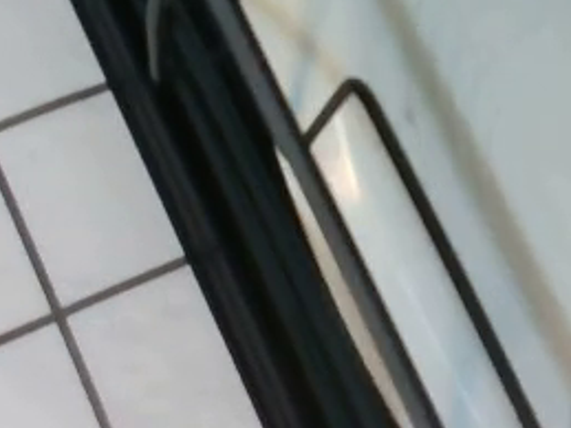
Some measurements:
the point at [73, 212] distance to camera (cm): 38
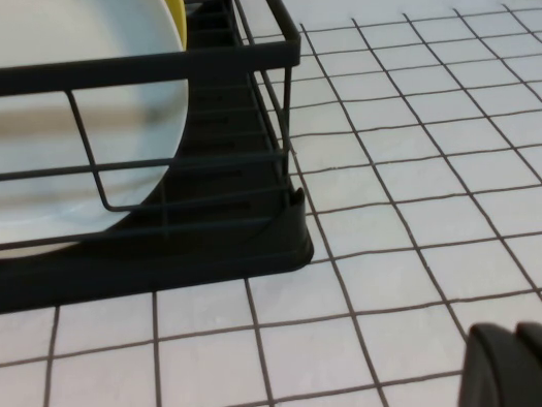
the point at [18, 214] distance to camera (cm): 35
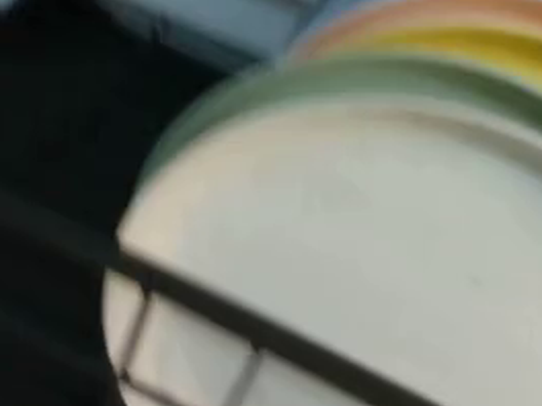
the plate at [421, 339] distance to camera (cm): 39
